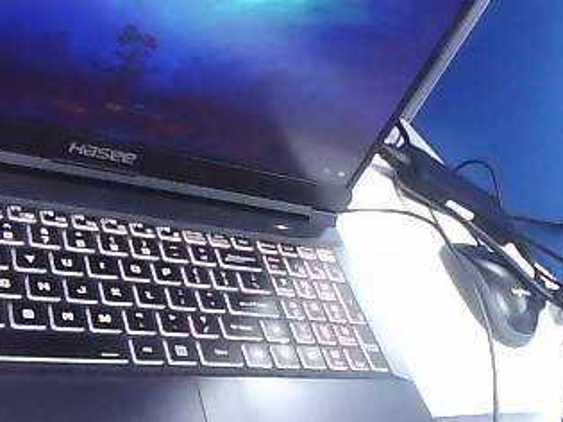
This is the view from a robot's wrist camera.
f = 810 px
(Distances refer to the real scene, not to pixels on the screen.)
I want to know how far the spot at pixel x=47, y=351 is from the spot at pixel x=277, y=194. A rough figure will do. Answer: 21 cm
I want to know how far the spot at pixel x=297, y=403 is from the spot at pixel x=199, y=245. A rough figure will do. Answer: 12 cm
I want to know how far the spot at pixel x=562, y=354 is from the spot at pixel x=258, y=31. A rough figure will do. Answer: 38 cm
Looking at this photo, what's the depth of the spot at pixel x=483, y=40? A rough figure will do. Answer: 97 cm
